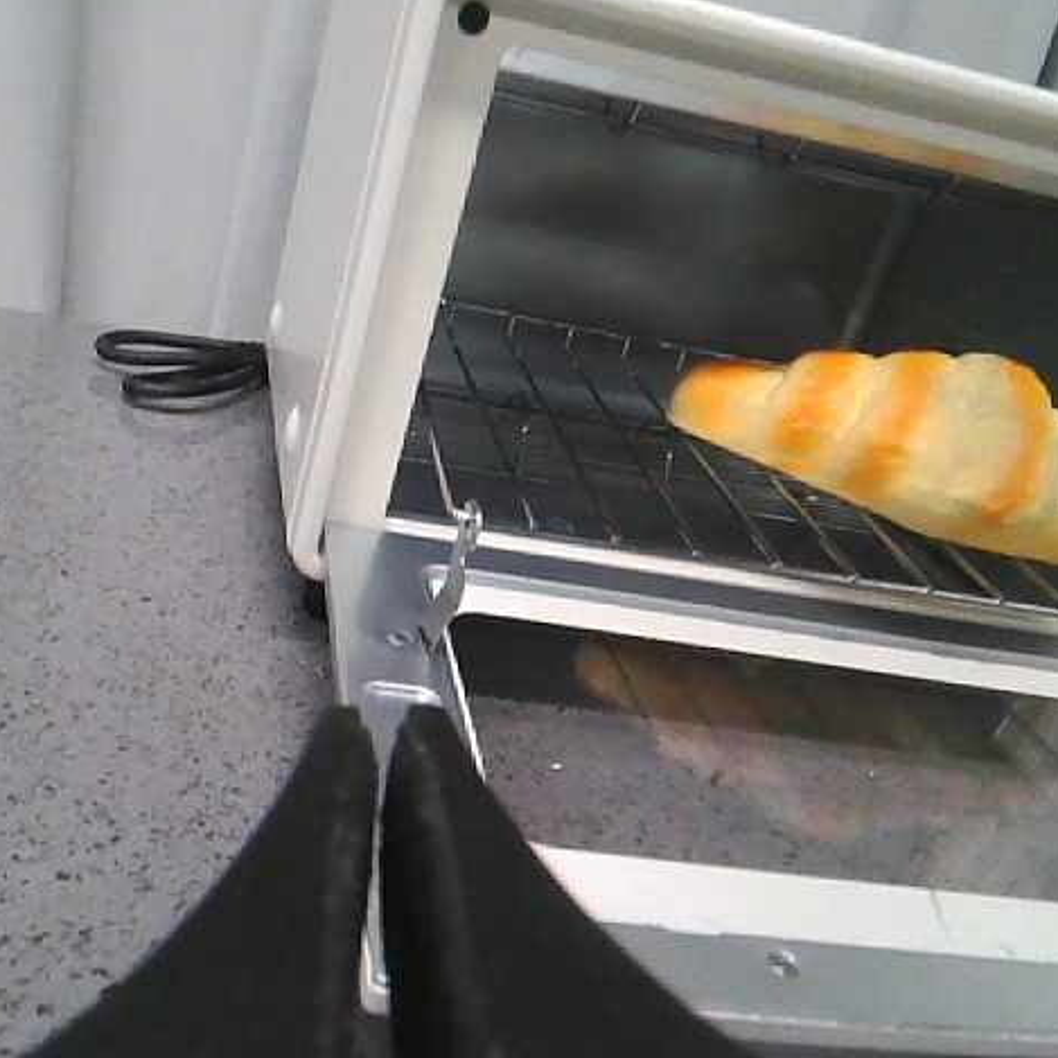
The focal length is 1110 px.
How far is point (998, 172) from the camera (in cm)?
32.1
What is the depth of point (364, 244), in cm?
28.9
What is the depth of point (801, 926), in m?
0.23
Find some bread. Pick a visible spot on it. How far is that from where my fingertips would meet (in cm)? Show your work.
Where the fingertips would meet: pixel (383, 787), depth ≈ 11.6 cm
Bread: pixel (905, 436), depth ≈ 32.5 cm
Forward = object depth − fingertip depth = 32.5 − 11.6 = 20.9 cm
Right of the fingertips ≈ 15.1 cm
Down from the fingertips ≈ -4.3 cm
Straight-line distance = √(forward² + right² + down²) = √(20.9² + 15.1² + (-4.3)²) = 26.1 cm
